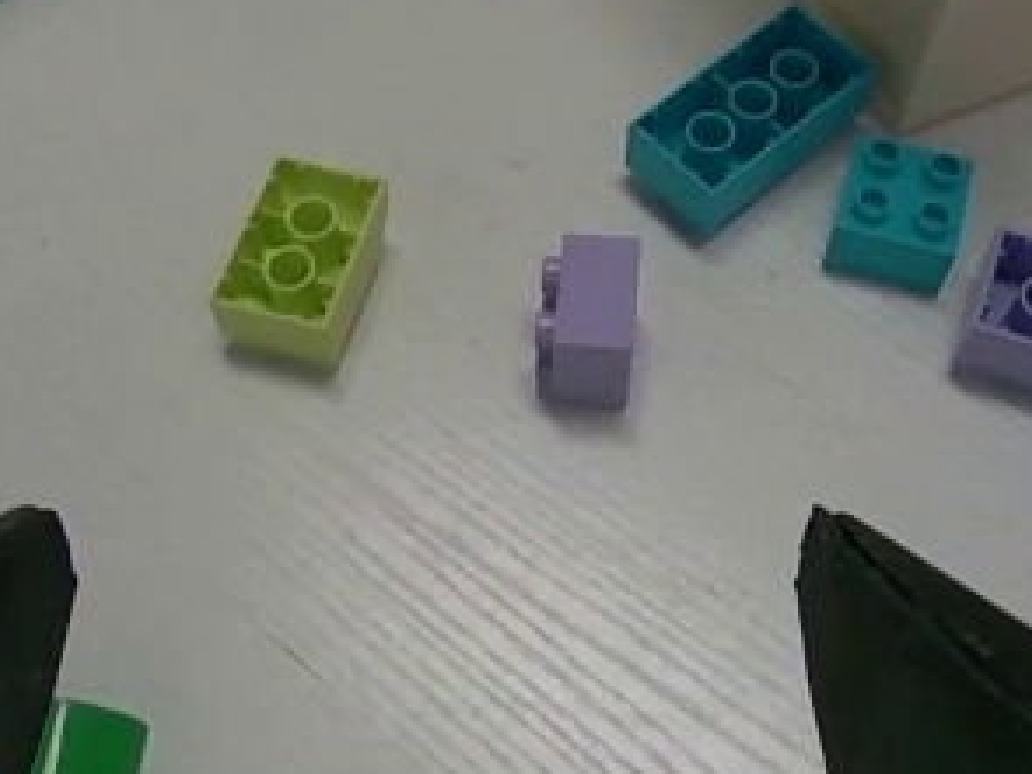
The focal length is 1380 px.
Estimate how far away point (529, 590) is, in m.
0.330
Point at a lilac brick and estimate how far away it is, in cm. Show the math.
Pixel: (585, 327)
Edge pixels: (581, 406), (592, 234)
Span in pixels = sqrt((592 - 581)^2 + (406 - 234)^2) = 172 px
True span: about 4.3 cm
Distance from the camera = focal length * true span / span in pixels = 1380 * 4.3 / 172 = 34.5 cm
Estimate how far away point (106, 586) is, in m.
0.334
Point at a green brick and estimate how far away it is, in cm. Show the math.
Pixel: (306, 257)
Edge pixels: (267, 352), (338, 174)
Span in pixels = sqrt((338 - 267)^2 + (352 - 174)^2) = 192 px
True span: about 5.1 cm
Distance from the camera = focal length * true span / span in pixels = 1380 * 5.1 / 192 = 36.7 cm
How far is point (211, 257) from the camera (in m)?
0.376
